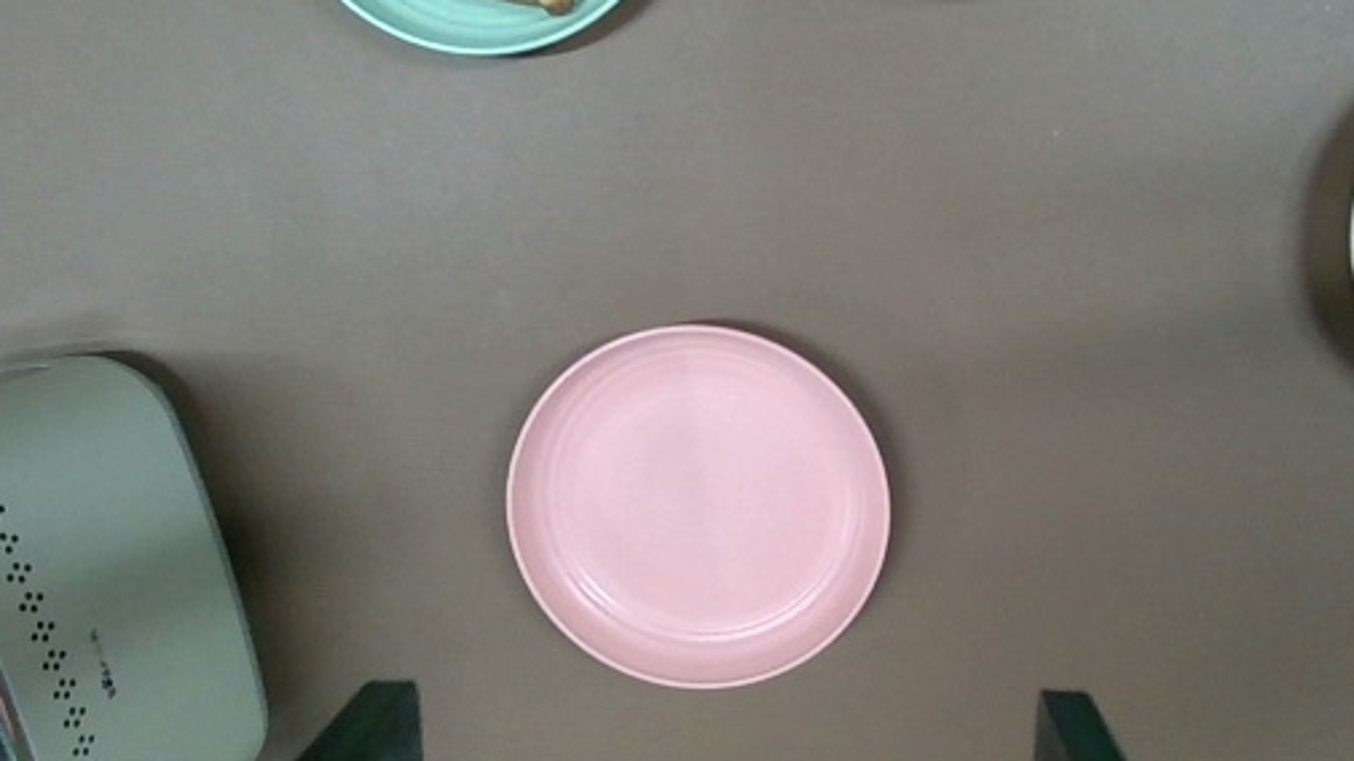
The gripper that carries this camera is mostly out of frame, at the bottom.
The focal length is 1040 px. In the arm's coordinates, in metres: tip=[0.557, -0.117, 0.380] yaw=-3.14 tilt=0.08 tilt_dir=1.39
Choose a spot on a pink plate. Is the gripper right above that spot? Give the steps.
Pink plate: pixel (695, 505)
Where the gripper would land: (786, 357)
Error right in the picture ≈ -0.050 m
Error up in the picture ≈ -0.081 m
Picture right, in the arm's axes = (cos(yaw), sin(yaw)) = (cos(-3.14), sin(-3.14)) = (-1.000, -0.002)
Picture up, in the arm's axes = (-sin(yaw), cos(yaw)) = (0.002, -1.000)
Move = error right · picture right + error up · picture up = -0.050 · (-1.000, -0.002) + (-0.081) · (0.002, -1.000) = (0.050, 0.081) m
New position = tip + move = (0.557, -0.117) + (0.050, 0.081) = (0.607, -0.036) m
Length of the move = √(0.050² + 0.081²) = 0.095 m
Lined up (within 0.02 m)? 0.095 ≥ 0.02, so no
